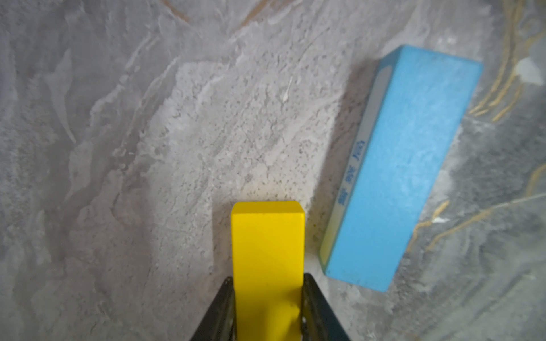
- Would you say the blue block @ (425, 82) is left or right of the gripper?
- Right, that's it.
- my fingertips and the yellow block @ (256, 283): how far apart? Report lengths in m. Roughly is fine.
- About 0.02 m.
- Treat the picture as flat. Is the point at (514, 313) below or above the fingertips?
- In the picture, the point at (514, 313) is below the fingertips.
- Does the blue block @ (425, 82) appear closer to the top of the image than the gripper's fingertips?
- Yes.
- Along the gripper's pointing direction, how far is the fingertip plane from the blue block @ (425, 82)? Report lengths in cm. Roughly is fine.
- 1 cm forward.
